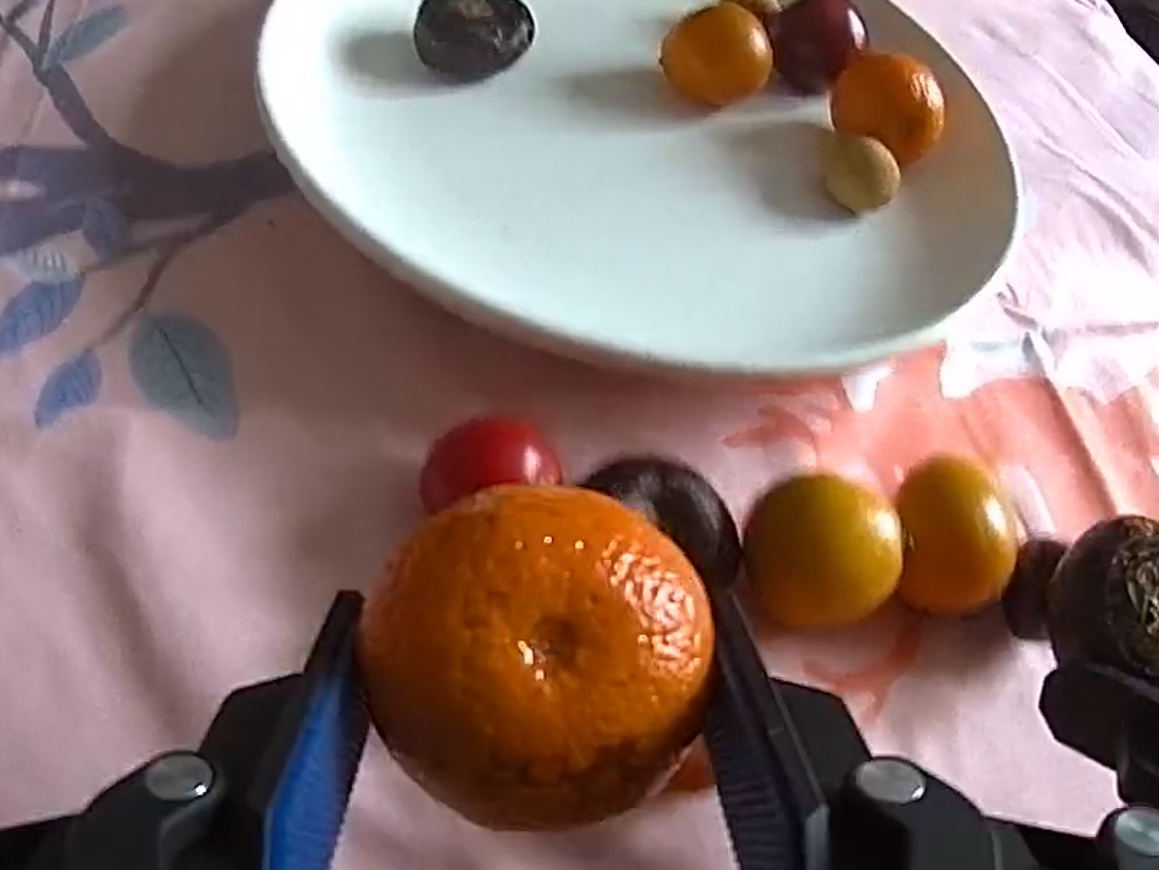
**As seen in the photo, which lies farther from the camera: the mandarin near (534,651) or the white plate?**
the white plate

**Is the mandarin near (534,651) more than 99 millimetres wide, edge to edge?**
no

